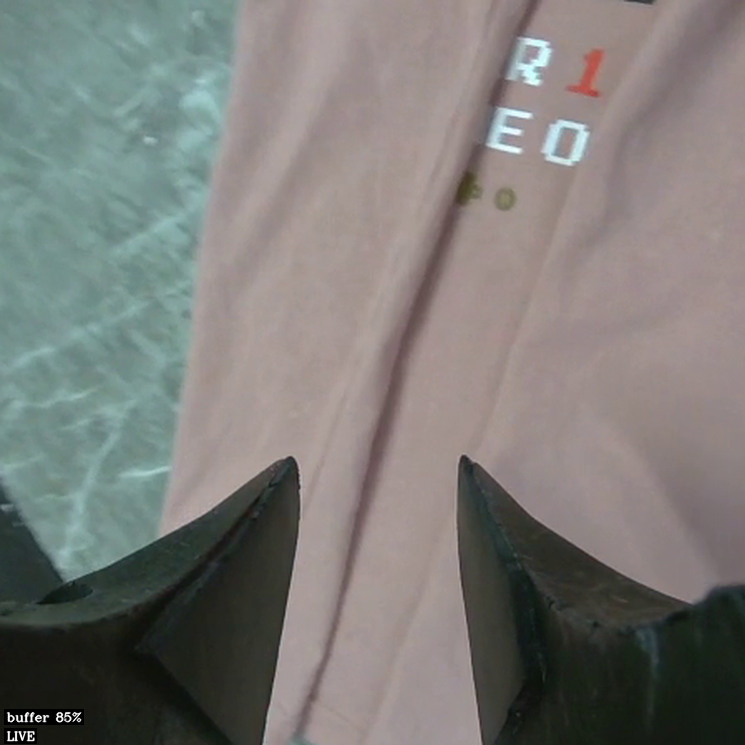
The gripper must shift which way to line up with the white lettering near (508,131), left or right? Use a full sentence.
The side of the gripper that the white lettering near (508,131) is on is the right.
